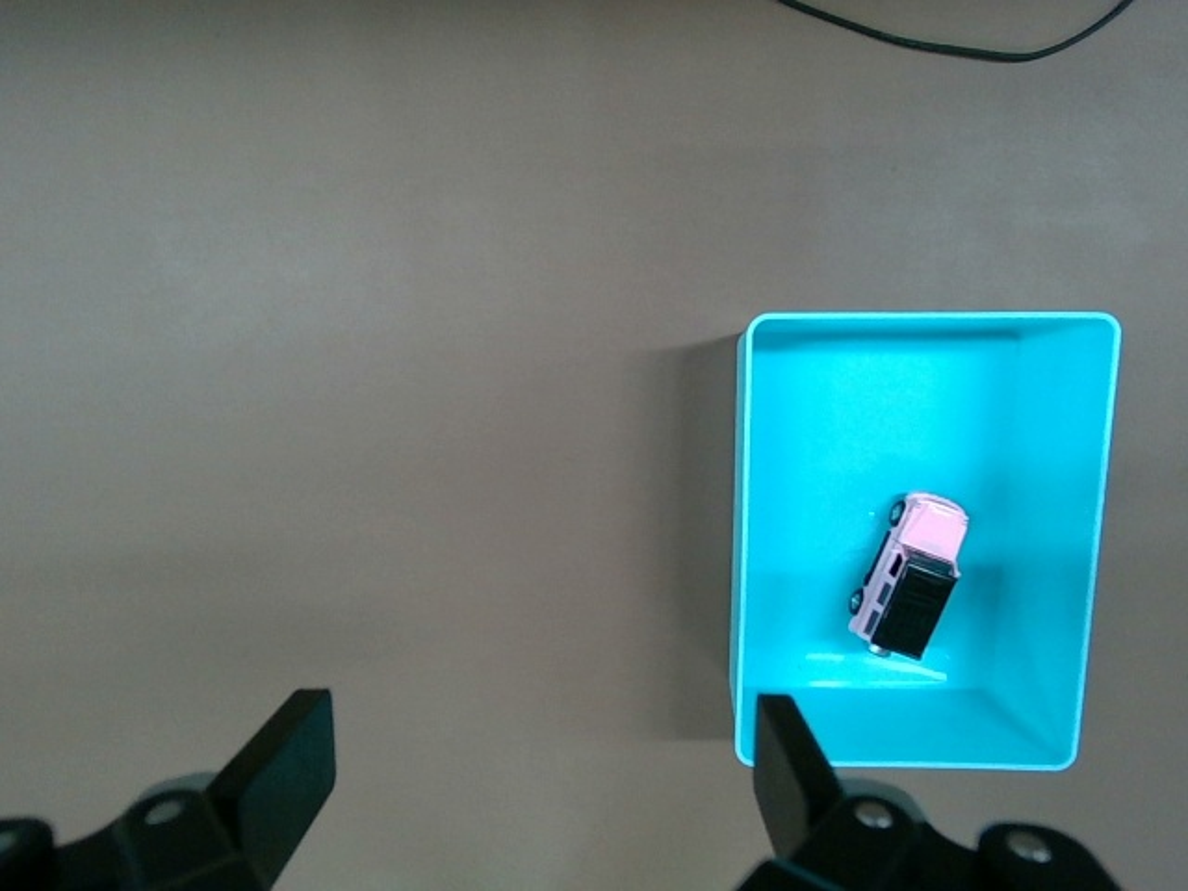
how long is the pink jeep toy
Use cm.
13.0
depth of the turquoise bin
Use cm.
55.7
